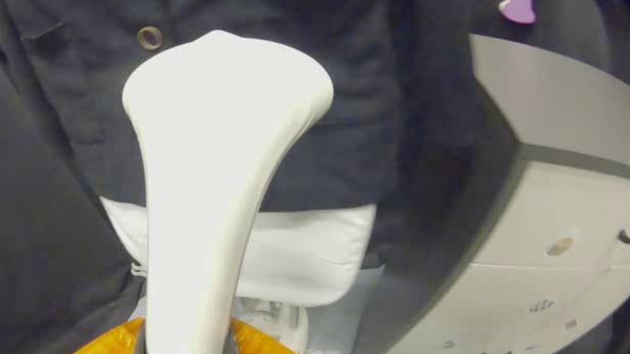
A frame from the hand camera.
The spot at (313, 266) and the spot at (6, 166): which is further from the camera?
It would be the spot at (6, 166).

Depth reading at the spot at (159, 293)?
Roughly 4.2 inches.

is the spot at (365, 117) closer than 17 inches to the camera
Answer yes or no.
Yes

